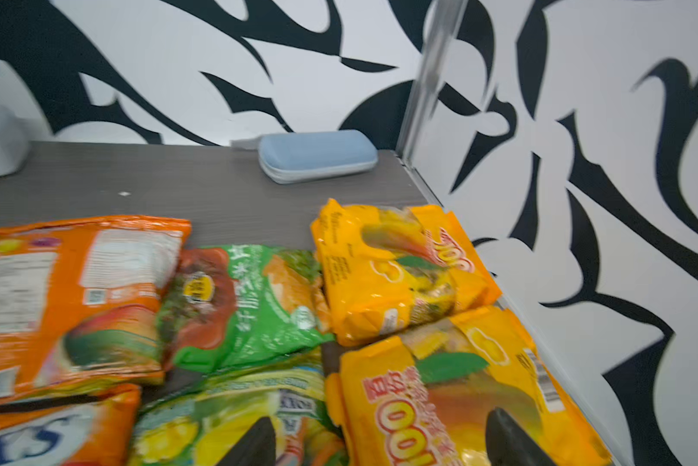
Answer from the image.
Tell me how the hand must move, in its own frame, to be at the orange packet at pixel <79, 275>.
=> 0.233 m left; 0.027 m down; 0.135 m forward
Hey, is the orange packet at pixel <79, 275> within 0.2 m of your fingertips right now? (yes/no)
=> no
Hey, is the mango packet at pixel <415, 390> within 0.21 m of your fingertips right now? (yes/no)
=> yes
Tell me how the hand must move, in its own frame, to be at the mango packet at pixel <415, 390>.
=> 0.025 m right; 0.085 m down; 0.080 m forward
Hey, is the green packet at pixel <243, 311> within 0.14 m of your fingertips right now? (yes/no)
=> no
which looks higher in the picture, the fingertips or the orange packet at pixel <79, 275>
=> the orange packet at pixel <79, 275>
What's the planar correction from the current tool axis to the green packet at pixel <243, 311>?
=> 0.114 m left; 0.061 m down
